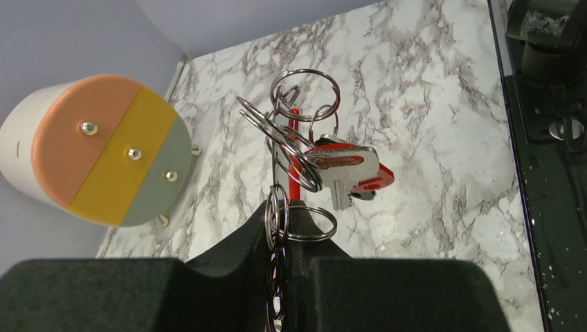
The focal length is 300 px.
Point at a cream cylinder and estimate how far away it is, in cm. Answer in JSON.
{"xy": [19, 127], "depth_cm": 42.0}
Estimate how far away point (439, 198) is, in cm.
37.3
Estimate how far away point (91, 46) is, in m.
0.632
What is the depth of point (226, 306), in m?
0.047
